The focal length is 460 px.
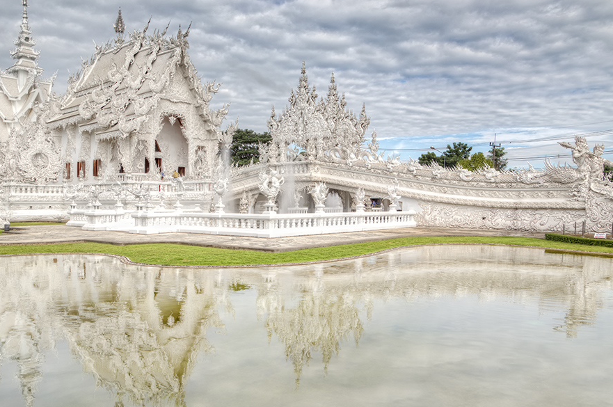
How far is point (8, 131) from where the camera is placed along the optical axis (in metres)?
33.4

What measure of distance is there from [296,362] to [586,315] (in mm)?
3778

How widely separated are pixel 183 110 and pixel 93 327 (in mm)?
23189

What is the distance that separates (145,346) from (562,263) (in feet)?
29.8

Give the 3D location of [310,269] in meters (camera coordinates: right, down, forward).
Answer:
(0.07, 1.20, 8.40)

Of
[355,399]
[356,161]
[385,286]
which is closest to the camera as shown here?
[355,399]

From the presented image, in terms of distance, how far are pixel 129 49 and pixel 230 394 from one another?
28.1m

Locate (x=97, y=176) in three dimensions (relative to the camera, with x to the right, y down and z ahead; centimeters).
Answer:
(-1233, -160, 2693)

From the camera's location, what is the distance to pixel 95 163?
2752 centimetres

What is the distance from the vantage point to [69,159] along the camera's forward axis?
29.2 metres

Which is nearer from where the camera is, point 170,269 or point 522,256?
point 170,269

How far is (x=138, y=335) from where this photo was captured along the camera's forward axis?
439 centimetres

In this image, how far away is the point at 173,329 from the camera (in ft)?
15.2

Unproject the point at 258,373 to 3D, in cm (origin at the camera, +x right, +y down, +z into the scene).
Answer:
(-37, 132, 356)

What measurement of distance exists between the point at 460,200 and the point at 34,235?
1609cm

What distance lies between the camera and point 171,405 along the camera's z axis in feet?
9.99

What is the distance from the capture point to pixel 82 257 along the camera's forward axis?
994 centimetres

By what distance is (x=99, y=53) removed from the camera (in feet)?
103

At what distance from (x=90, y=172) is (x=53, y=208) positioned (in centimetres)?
431

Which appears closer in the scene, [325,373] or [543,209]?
[325,373]

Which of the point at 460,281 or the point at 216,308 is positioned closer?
the point at 216,308

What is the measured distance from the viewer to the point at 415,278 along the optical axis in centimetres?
784

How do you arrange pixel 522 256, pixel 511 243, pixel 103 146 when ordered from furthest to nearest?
pixel 103 146 > pixel 511 243 > pixel 522 256
